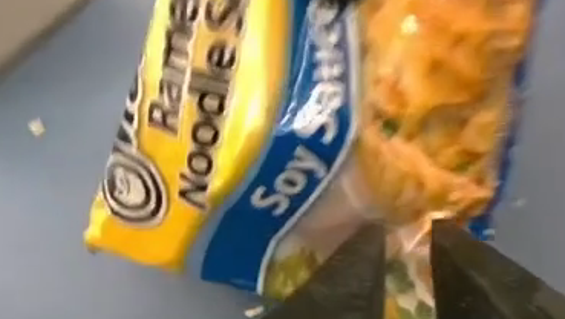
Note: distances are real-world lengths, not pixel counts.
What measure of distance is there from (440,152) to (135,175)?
7.3 cm

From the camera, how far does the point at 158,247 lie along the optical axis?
131 millimetres

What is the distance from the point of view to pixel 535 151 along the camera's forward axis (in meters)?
0.156

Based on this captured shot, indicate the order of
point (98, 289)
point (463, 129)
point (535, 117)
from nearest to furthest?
point (463, 129) < point (535, 117) < point (98, 289)

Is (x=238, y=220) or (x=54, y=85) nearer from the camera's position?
(x=238, y=220)

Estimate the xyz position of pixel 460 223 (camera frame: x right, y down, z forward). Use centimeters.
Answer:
(4.1, 1.5, 11.0)

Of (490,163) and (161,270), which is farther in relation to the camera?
(161,270)

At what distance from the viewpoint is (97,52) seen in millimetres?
244

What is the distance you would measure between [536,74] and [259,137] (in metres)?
0.115

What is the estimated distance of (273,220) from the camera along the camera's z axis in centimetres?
12.3

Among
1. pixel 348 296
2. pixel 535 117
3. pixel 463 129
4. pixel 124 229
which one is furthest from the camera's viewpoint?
pixel 535 117

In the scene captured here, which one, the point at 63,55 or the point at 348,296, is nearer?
the point at 348,296

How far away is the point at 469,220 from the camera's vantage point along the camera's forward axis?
11.0 cm

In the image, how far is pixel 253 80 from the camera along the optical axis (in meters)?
0.111

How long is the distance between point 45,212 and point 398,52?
159mm

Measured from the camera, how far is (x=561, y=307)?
0.203 ft

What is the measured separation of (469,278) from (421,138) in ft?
0.134

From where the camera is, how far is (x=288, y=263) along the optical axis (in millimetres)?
128

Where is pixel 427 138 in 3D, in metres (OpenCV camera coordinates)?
(0.032, -0.005, 0.107)

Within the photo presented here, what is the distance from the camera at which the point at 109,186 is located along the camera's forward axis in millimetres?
131

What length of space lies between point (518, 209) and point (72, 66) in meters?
0.203

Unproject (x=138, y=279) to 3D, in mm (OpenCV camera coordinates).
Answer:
(-48, 41, 179)

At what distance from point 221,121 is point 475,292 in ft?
0.222
